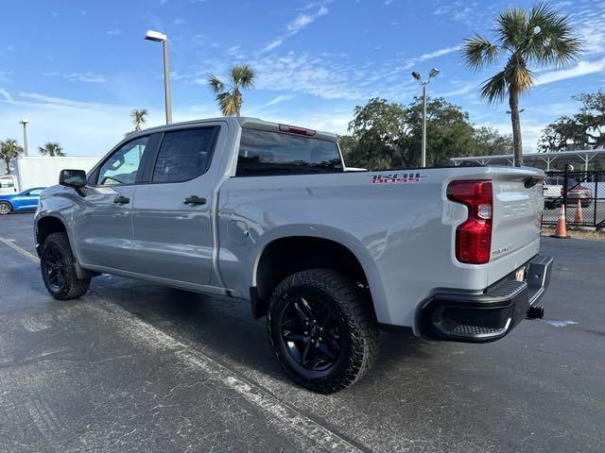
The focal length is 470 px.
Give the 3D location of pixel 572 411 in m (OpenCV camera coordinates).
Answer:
(1.69, 1.17, 2.96)

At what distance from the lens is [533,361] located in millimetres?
3762

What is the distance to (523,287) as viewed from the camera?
113 inches

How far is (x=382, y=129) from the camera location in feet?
139

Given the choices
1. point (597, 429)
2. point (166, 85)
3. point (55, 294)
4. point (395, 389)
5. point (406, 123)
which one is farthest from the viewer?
point (406, 123)

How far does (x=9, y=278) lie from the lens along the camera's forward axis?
284 inches

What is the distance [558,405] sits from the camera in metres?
3.04

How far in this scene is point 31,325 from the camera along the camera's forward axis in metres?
4.84

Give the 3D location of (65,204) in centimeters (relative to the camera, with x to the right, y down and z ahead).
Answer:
(-268, -25, 533)

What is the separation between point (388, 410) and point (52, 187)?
4.75m

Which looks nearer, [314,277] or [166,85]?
[314,277]

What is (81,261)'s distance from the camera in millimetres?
5273

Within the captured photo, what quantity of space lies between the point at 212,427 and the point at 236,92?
20292 millimetres

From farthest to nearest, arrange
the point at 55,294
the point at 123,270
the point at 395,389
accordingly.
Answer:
1. the point at 55,294
2. the point at 123,270
3. the point at 395,389

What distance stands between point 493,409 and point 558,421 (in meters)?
0.36

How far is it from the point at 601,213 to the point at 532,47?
24.8 ft

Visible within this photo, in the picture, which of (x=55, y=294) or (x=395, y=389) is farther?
(x=55, y=294)

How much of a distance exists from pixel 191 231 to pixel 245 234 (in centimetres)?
62

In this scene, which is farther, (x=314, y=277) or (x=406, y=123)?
(x=406, y=123)

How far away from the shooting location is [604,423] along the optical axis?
2.81 metres

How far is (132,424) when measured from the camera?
9.39ft

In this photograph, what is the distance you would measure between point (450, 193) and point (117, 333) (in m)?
3.45

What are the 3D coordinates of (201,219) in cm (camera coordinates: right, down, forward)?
(-81, -6, 377)
